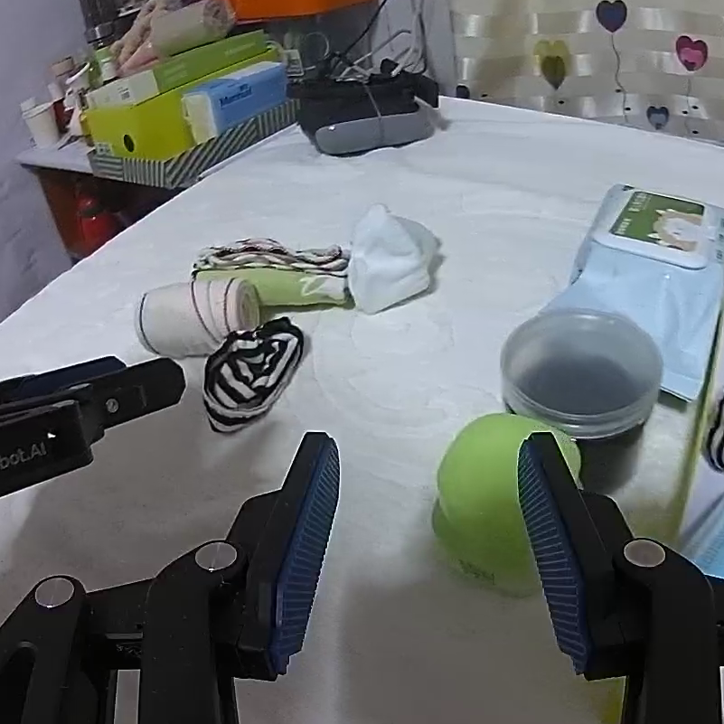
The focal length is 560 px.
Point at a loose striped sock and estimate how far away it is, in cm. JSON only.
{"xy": [251, 377], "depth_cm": 29.4}
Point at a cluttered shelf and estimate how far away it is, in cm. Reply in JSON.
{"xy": [183, 101], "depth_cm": 63.6}
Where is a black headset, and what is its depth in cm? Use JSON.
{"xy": [369, 119], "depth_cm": 56.1}
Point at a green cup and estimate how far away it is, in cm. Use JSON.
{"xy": [486, 508], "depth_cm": 17.6}
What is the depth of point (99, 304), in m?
0.401
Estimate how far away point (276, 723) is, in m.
0.162
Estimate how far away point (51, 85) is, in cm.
94.0
